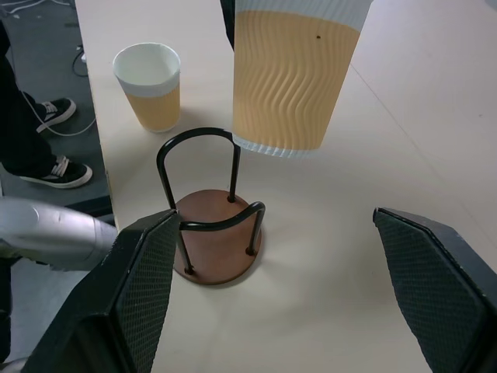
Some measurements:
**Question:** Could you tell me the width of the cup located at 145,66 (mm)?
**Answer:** 61 mm wide.

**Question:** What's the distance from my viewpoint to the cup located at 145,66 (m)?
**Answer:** Depth: 0.361 m.

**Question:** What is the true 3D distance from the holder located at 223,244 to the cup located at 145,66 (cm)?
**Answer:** Looks like 22.7 cm.

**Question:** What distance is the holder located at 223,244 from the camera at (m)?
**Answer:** It's about 0.321 m away.

